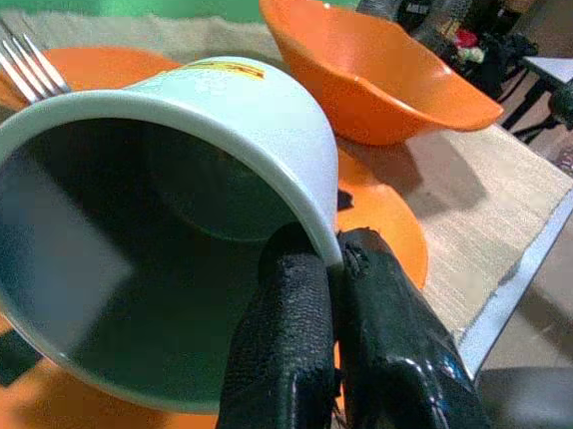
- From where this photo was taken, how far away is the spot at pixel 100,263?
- About 106 mm.
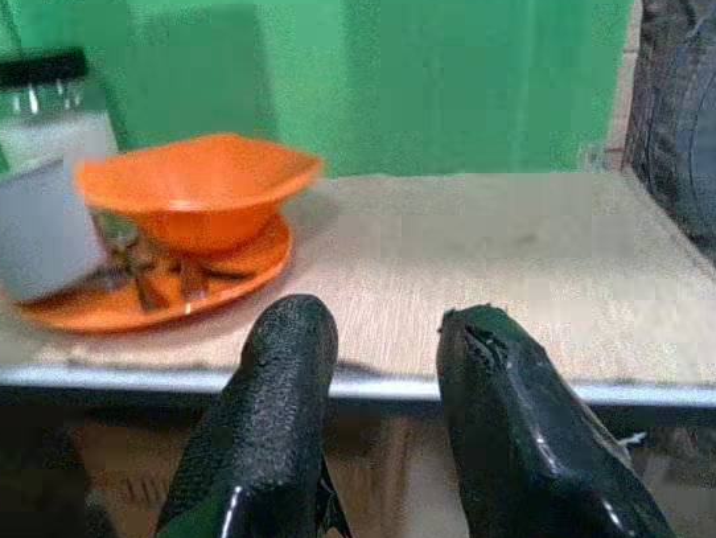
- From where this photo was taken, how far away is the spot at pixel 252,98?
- About 562 mm.
